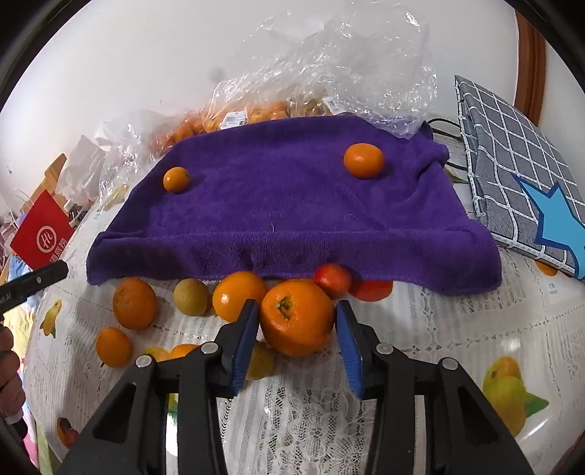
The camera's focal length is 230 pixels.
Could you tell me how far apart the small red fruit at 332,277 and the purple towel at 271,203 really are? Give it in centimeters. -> roughly 10.2 cm
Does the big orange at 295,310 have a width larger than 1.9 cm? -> yes
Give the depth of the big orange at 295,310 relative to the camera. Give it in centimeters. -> roughly 10.3 cm
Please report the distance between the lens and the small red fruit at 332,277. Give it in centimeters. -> roughly 13.4 cm
